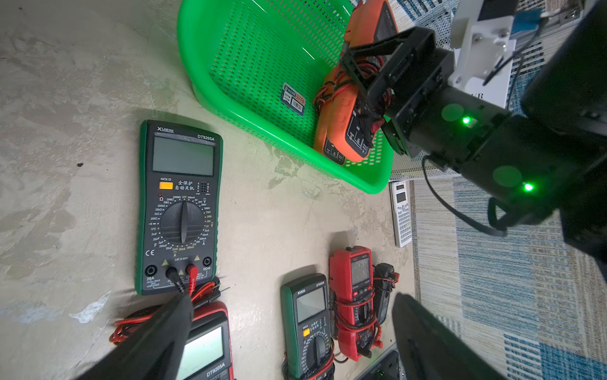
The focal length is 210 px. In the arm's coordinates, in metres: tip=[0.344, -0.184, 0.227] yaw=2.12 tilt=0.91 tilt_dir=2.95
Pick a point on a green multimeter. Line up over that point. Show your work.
Green multimeter: at (180, 151)
Spot straight below the gripper: (184, 254)
Gap right in the image: about -0.012 m
Gap up in the image: about 0.105 m
Image right, in the arm's axes = (cos(yaw), sin(yaw)) = (cos(2.12), sin(2.12)) = (-0.522, 0.853)
Image up, in the arm's axes = (-sin(yaw), cos(yaw)) = (-0.853, -0.522)
Move = gap right * image right + gap up * image up = -0.012 * (-0.522, 0.853) + 0.105 * (-0.853, -0.522) = (-0.083, -0.065) m
Target = tip + move = (0.344, -0.184) + (-0.083, -0.065) = (0.261, -0.249) m
Length of the move = sqrt((-0.083)^2 + (-0.065)^2) = 0.105 m
Lined up already (within 0.02 m)? 0.105 >= 0.02, so no
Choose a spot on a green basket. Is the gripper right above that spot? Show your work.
Green basket: at (251, 45)
Spot straight below the gripper: (184, 254)
Gap right in the image: about 0.077 m
Gap up in the image: about 0.280 m
Image right, in the arm's axes = (cos(yaw), sin(yaw)) = (cos(2.12), sin(2.12)) = (-0.522, 0.853)
Image up, in the arm's axes = (-sin(yaw), cos(yaw)) = (-0.853, -0.522)
Move = gap right * image right + gap up * image up = 0.077 * (-0.522, 0.853) + 0.280 * (-0.853, -0.522) = (-0.279, -0.080) m
Target = tip + move = (0.344, -0.184) + (-0.279, -0.080) = (0.065, -0.264) m
Length of the move = sqrt((-0.279)^2 + (-0.080)^2) = 0.290 m
Lined up (within 0.02 m)? 0.290 >= 0.02, so no
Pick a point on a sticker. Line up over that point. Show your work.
Sticker: at (291, 98)
Spot straight below the gripper: (184, 254)
Gap right in the image: about 0.157 m
Gap up in the image: about 0.229 m
Image right, in the arm's axes = (cos(yaw), sin(yaw)) = (cos(2.12), sin(2.12)) = (-0.522, 0.853)
Image up, in the arm's axes = (-sin(yaw), cos(yaw)) = (-0.853, -0.522)
Move = gap right * image right + gap up * image up = 0.157 * (-0.522, 0.853) + 0.229 * (-0.853, -0.522) = (-0.277, 0.014) m
Target = tip + move = (0.344, -0.184) + (-0.277, 0.014) = (0.067, -0.170) m
Length of the move = sqrt((-0.277)^2 + 0.014^2) = 0.277 m
Lined up already (within 0.02 m)? 0.277 >= 0.02, so no
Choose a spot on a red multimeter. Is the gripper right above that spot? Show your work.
Red multimeter: at (351, 263)
Spot straight below the gripper: (184, 254)
Gap right in the image: about 0.263 m
Gap up in the image: about -0.037 m
Image right, in the arm's axes = (cos(yaw), sin(yaw)) = (cos(2.12), sin(2.12)) = (-0.522, 0.853)
Image up, in the arm's axes = (-sin(yaw), cos(yaw)) = (-0.853, -0.522)
Move = gap right * image right + gap up * image up = 0.263 * (-0.522, 0.853) + (-0.037) * (-0.853, -0.522) = (-0.106, 0.244) m
Target = tip + move = (0.344, -0.184) + (-0.106, 0.244) = (0.238, 0.060) m
Length of the move = sqrt((-0.106)^2 + 0.244^2) = 0.266 m
Lined up (within 0.02 m)? 0.266 >= 0.02, so no
